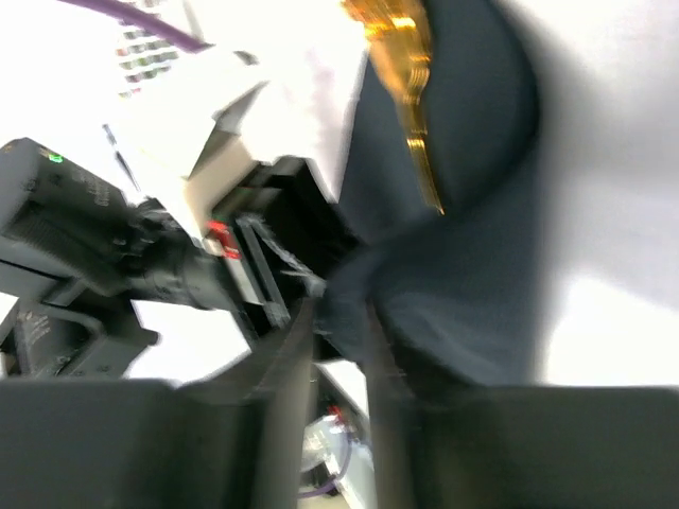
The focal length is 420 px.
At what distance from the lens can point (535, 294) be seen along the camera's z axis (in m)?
0.150

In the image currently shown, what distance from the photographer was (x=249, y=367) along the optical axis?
0.282 ft

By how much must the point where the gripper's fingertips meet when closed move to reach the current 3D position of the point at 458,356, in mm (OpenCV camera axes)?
(50, 22, 19)

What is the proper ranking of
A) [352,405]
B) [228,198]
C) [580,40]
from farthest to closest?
[352,405]
[228,198]
[580,40]

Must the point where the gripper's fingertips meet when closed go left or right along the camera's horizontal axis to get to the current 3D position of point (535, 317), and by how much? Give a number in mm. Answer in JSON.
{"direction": "right", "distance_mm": 75}

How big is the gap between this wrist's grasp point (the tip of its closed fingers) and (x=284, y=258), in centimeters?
4.5

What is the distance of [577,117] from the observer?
109 mm

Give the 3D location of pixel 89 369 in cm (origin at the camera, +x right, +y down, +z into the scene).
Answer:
(-14.4, 6.3, 23.5)

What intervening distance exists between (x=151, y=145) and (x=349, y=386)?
16.08 inches

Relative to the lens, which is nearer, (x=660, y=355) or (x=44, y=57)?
(x=660, y=355)

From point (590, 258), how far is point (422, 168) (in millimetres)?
77

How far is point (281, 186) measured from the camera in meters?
0.193

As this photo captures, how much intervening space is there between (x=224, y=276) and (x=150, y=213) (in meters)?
0.064

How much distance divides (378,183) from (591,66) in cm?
12.7

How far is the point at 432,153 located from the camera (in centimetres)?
16.8

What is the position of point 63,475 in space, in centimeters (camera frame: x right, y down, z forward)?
(-2.0, 1.6, 3.0)

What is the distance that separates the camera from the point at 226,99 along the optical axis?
0.522 ft

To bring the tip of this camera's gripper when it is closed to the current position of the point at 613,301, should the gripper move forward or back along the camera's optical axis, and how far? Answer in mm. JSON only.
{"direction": "back", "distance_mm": 24}

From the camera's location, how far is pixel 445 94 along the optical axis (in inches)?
5.79

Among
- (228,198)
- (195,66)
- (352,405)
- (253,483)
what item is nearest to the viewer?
(253,483)

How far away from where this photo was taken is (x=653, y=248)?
10.7cm

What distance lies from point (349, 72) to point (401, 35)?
0.175 ft

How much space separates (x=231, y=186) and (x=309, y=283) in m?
0.057

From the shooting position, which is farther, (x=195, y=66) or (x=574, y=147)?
(x=195, y=66)

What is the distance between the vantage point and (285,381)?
8.0cm

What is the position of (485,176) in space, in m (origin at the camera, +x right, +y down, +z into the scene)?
(0.052, -0.030, 0.149)
